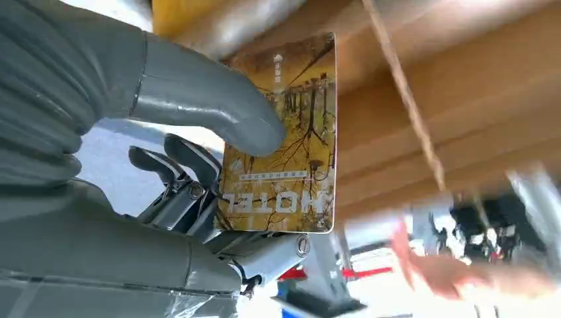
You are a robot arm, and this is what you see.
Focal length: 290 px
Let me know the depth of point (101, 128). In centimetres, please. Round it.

Roughly 151cm.

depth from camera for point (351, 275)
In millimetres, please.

It's about 1783mm away.

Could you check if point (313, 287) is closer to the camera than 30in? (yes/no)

No

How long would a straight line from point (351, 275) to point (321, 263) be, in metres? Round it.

Around 0.56m.

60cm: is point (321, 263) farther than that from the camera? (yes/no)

Yes

